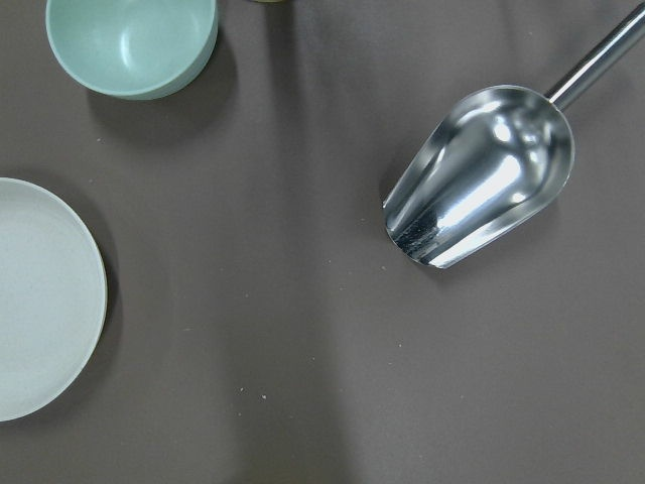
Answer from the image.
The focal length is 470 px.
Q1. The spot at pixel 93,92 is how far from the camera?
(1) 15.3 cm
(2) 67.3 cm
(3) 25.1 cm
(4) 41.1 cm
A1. (4) 41.1 cm

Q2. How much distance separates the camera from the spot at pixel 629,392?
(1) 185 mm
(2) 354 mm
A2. (2) 354 mm

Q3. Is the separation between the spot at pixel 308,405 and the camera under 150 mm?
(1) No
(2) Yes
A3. (1) No

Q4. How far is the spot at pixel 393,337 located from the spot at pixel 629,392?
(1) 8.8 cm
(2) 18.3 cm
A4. (2) 18.3 cm

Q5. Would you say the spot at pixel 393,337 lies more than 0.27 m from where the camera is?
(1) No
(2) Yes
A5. (2) Yes

